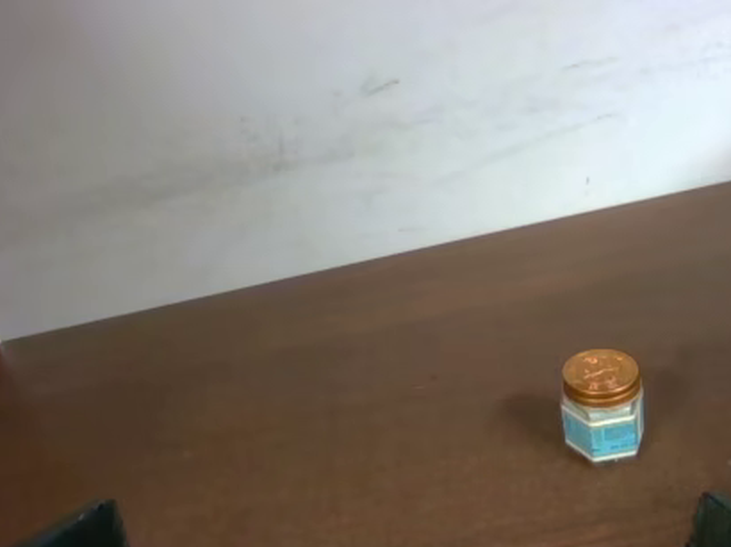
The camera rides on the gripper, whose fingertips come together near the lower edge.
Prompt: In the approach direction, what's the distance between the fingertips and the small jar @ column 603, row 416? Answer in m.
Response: 0.177 m

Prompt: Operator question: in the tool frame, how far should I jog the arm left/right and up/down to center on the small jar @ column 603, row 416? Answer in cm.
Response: right by 9.8 cm / down by 10.3 cm

